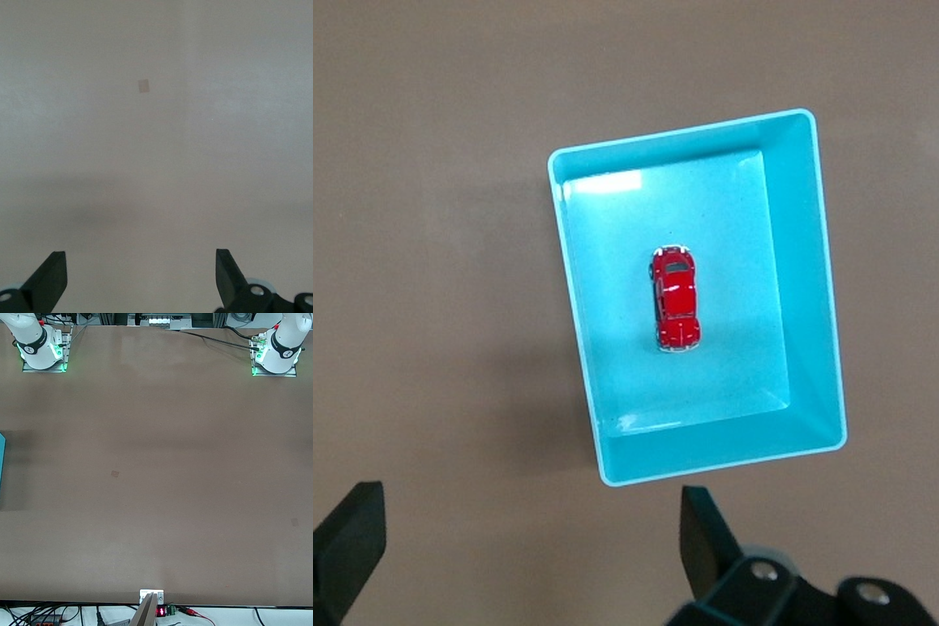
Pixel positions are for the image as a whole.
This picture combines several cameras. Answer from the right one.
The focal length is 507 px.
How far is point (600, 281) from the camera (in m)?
0.56
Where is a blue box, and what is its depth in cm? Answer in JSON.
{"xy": [815, 301], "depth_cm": 49.2}
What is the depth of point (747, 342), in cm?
56.7
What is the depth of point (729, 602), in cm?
9.5
